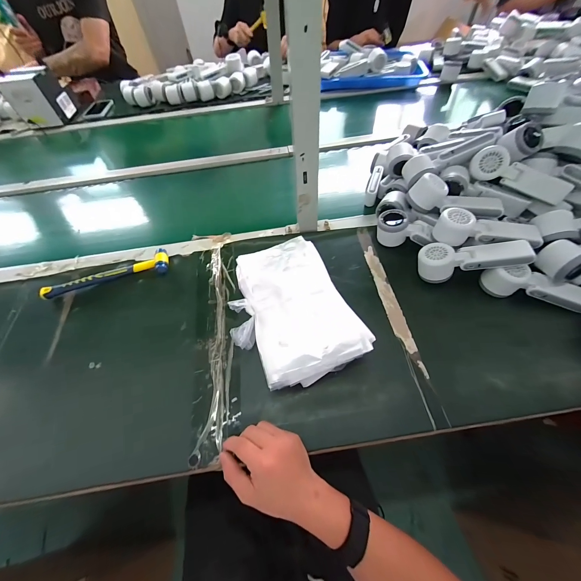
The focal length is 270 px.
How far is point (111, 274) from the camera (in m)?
0.538
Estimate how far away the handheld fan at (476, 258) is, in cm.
47.3
